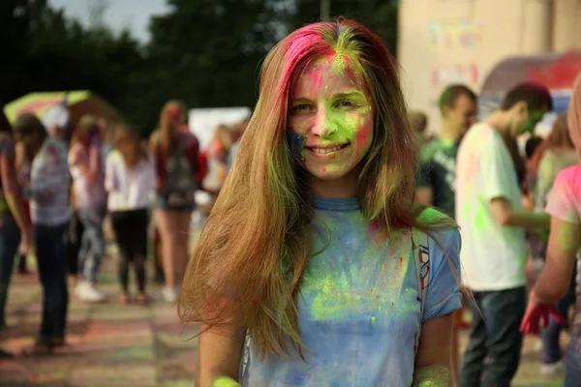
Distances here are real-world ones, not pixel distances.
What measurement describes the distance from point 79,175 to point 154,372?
12.3ft

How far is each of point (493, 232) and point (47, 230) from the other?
374cm

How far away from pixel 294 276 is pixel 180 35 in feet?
154

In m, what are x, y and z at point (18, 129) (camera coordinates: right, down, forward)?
(-2.11, -0.50, 7.29)

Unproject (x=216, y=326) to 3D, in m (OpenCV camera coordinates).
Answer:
(-0.17, 0.30, 2.10)

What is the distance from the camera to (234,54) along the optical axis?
4766 centimetres

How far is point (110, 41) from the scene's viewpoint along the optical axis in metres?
48.4

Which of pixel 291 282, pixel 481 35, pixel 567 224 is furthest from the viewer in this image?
pixel 481 35

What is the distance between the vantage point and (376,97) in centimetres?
219

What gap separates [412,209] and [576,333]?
113 centimetres

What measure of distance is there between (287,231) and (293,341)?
0.82 feet

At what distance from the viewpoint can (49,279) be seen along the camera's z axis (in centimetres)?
732

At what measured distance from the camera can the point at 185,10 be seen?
47.8 m

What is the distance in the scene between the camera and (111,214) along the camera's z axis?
31.2 ft

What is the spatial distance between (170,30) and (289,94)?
47.2m

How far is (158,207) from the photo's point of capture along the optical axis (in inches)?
379

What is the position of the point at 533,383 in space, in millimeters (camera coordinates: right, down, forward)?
(1621, 1271, 6277)

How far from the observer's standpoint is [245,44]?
158 ft

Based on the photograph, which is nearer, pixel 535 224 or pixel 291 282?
pixel 291 282

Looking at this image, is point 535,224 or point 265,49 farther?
point 265,49

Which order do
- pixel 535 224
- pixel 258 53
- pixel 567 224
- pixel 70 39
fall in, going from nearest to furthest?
pixel 567 224
pixel 535 224
pixel 70 39
pixel 258 53

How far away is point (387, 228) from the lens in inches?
84.7

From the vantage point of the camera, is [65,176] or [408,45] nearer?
[65,176]
